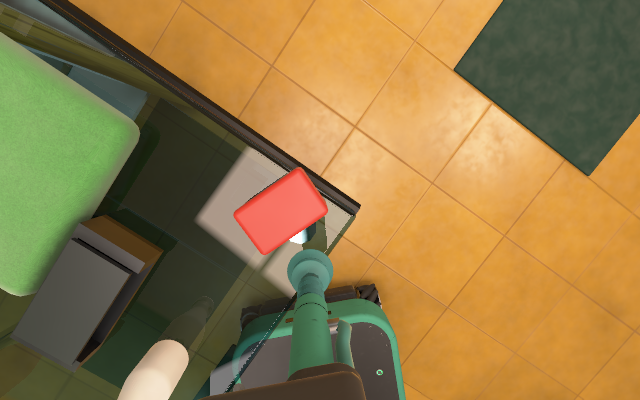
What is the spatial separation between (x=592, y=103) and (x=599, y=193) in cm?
32.3

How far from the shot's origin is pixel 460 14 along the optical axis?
103.9 centimetres

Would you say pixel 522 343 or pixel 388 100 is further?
pixel 522 343

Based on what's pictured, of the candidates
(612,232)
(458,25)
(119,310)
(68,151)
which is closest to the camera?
(68,151)

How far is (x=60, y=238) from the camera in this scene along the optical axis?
34.4cm

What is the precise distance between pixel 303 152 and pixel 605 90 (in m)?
1.06

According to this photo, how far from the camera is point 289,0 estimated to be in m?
1.02

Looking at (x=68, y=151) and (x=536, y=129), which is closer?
(x=68, y=151)

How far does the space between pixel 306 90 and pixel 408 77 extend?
0.35 meters

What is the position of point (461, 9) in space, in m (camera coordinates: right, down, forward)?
(0.463, -0.624, 1.037)

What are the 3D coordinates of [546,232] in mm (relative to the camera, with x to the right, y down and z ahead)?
(833, 120, 1165)

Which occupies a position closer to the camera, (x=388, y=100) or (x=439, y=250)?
(x=388, y=100)

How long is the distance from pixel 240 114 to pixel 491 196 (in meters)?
0.93

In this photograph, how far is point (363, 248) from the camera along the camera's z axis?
3.777 feet

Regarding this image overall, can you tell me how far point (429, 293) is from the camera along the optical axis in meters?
1.19

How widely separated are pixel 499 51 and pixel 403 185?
1.771 ft

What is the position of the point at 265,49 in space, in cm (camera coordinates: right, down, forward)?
(-17.8, -49.2, 103.6)

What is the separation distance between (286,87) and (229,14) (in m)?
0.29

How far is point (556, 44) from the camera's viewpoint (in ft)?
3.46

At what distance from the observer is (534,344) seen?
1234mm

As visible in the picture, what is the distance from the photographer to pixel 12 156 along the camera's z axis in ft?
1.05

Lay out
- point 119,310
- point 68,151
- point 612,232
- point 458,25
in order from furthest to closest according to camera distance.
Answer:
point 612,232 > point 458,25 > point 119,310 > point 68,151

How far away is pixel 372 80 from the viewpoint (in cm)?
106.2
